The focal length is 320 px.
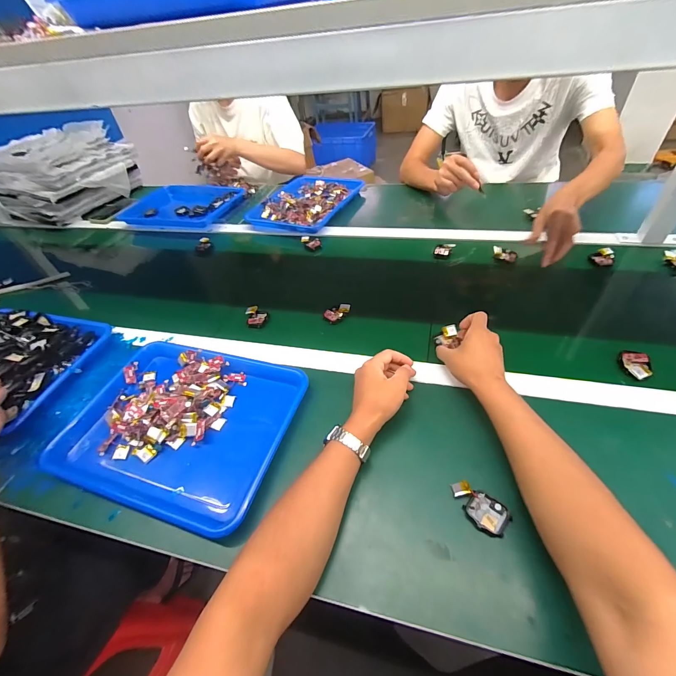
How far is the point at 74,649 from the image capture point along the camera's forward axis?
502mm

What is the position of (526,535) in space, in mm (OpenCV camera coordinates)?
(206, 216, 334)

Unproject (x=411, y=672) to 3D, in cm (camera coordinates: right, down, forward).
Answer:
(11.0, 49.9, 45.4)

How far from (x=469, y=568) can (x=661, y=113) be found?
255.7 cm

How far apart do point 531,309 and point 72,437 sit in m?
1.221

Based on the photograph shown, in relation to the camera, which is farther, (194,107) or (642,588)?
(194,107)

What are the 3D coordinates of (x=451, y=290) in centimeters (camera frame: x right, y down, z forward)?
(43.4, -17.8, 122.5)

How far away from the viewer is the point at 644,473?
14.33 inches

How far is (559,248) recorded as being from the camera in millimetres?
606

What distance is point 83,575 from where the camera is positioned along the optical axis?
0.511 meters

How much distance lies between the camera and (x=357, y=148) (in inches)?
101.49

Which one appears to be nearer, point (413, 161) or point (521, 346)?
point (413, 161)

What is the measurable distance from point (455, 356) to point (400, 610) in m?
0.311

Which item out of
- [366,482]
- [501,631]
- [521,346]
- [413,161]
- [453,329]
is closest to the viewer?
[501,631]

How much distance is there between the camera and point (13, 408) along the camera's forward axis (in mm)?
546

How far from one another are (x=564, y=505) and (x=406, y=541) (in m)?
0.168

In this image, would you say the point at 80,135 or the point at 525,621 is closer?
the point at 525,621

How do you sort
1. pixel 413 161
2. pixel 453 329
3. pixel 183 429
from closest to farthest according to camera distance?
pixel 183 429, pixel 453 329, pixel 413 161

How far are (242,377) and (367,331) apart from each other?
0.246m

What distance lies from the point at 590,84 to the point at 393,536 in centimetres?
104.2

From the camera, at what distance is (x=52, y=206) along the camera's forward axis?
101.8 cm

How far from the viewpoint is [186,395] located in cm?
50.1

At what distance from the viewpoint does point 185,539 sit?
1.417ft
